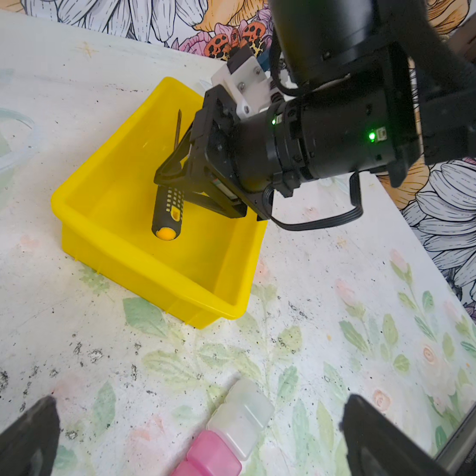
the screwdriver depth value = 27 centimeters
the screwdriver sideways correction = left: 4 centimeters
